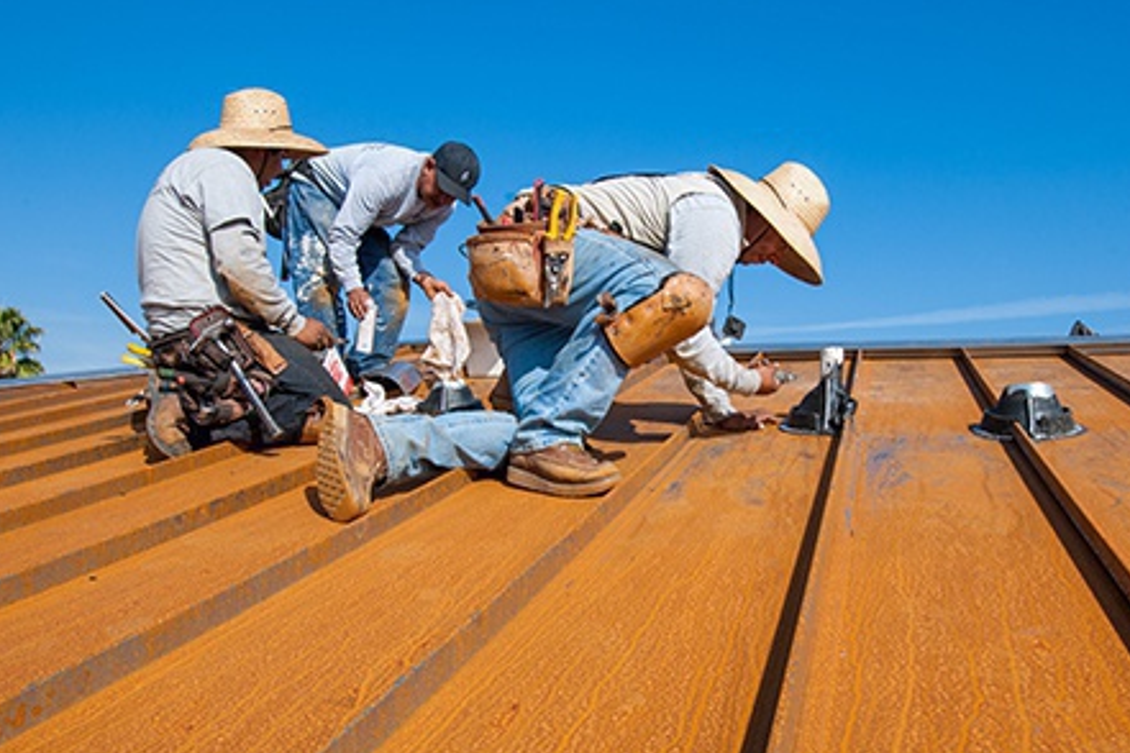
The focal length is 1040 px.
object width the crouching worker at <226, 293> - 0.51 meters
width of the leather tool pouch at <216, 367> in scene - 0.31 meters
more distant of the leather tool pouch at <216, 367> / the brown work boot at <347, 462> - the leather tool pouch
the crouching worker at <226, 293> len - 0.92 meters
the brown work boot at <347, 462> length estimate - 0.24 meters
